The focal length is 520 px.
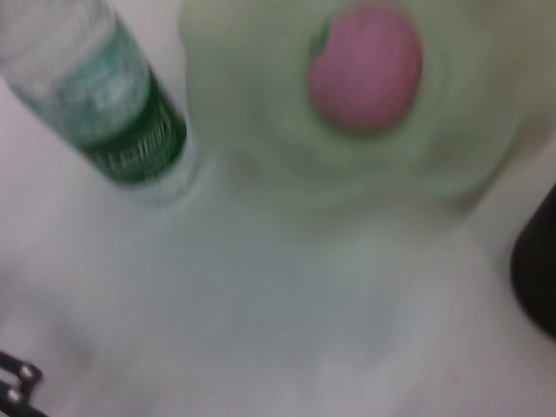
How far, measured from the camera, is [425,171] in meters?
0.301

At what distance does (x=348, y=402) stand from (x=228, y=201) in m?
0.132

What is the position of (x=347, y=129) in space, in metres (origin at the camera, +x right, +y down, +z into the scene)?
(0.037, -0.047, 0.308)

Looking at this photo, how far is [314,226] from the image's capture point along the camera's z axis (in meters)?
0.303

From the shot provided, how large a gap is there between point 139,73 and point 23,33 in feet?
0.173

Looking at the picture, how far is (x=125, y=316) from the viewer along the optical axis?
306 millimetres

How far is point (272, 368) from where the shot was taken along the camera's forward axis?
0.924 feet

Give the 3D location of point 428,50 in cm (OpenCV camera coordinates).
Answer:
(8.8, -9.6, 32.1)

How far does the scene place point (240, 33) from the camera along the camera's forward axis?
12.76 inches

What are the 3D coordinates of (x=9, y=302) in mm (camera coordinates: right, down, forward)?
(-167, 57, 323)

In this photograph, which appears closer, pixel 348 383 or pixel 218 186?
pixel 348 383

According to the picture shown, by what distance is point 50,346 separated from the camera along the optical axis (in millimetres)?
309

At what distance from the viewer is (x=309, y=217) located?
12.03 inches

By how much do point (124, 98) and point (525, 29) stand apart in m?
0.219

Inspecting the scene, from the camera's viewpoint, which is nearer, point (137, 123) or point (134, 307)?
point (137, 123)

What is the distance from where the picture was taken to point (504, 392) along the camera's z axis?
0.847 ft

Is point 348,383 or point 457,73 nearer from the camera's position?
point 348,383

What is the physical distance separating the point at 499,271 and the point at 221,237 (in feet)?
0.506

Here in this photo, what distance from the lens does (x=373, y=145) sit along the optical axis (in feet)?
1.017

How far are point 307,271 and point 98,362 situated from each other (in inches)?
5.07

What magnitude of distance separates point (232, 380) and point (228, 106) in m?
0.151
